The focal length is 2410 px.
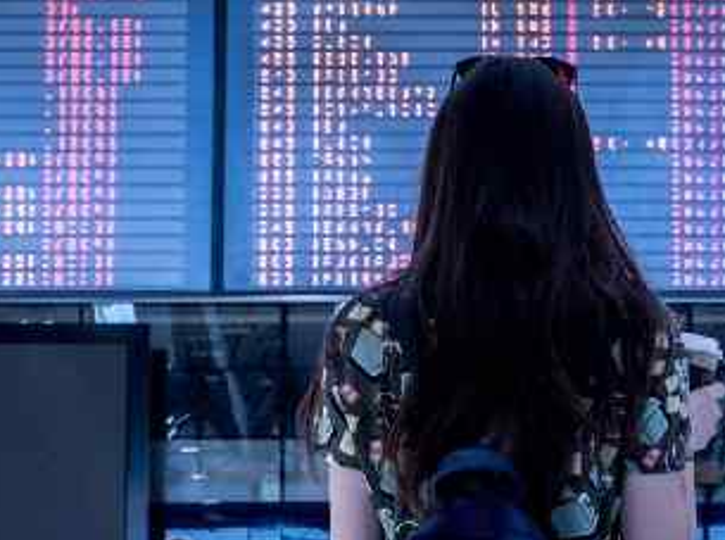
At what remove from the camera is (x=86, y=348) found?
54.9 feet

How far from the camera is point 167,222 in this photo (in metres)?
12.5

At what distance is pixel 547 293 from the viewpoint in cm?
231

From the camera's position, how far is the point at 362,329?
2.36 m

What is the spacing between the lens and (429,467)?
2271mm

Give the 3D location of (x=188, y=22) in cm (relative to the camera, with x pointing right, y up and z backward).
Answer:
(-90, 129, -1279)

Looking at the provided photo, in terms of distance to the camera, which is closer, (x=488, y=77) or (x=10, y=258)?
(x=488, y=77)

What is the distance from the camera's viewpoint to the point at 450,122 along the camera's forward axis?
2450 mm

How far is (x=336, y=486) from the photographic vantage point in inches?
92.5

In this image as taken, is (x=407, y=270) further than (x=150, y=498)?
No

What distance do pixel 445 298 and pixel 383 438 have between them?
148mm

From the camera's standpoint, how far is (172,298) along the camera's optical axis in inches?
489

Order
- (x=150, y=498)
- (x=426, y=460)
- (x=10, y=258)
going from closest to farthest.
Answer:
1. (x=426, y=460)
2. (x=10, y=258)
3. (x=150, y=498)

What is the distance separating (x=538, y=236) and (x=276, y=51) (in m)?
10.4

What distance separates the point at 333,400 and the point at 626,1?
1042cm

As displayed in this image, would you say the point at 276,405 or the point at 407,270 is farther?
the point at 276,405

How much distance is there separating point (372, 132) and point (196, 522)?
1721 cm

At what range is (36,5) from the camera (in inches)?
506

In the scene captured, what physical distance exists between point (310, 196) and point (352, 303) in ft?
33.4

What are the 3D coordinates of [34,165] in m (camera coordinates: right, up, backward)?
(-1.69, 0.54, -12.65)

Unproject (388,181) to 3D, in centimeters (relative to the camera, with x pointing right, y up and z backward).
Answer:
(14, 45, -1247)

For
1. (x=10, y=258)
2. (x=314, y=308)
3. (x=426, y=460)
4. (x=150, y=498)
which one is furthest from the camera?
(x=314, y=308)

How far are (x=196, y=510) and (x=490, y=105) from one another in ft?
88.6
